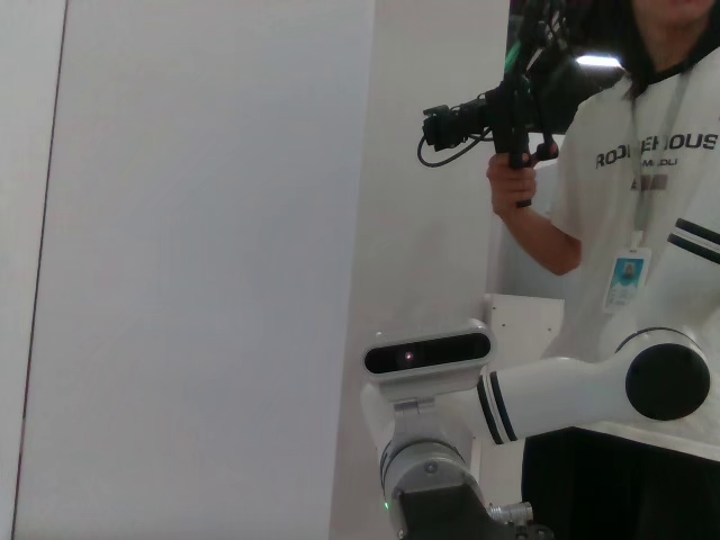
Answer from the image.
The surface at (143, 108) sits 0.851 meters from the camera.
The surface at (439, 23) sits 2.078 meters from the camera.
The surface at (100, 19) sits 0.847 meters from the camera.
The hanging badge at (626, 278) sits 1.052 meters from the camera.
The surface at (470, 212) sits 1.983 meters from the camera.
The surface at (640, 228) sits 1.054 meters from the camera.
